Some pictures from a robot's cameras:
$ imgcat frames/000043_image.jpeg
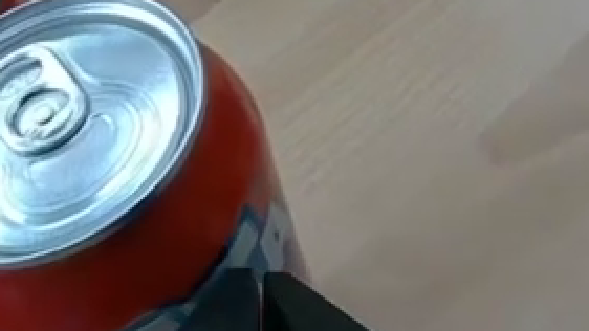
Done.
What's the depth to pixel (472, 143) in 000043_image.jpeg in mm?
Roughly 235 millimeters
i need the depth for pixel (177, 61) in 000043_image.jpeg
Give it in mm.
Roughly 107 millimeters
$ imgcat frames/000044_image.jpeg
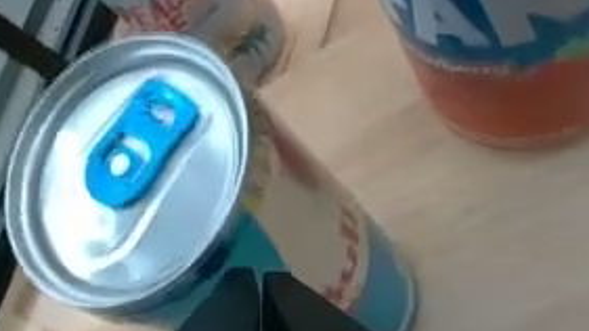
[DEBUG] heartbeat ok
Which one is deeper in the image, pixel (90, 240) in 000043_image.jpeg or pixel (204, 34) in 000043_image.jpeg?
Pixel (204, 34) in 000043_image.jpeg
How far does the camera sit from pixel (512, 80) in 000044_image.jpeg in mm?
Roughly 181 millimeters
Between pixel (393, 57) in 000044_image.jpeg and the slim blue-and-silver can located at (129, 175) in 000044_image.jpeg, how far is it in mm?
Roughly 167 millimeters
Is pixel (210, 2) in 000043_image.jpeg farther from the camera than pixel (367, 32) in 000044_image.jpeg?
Yep
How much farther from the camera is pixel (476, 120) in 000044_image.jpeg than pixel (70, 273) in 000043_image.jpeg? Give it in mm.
111 millimeters
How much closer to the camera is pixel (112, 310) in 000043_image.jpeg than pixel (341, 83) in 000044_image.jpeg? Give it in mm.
167 millimeters
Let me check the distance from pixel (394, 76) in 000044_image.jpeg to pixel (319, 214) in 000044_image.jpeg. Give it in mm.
Roughly 131 millimeters
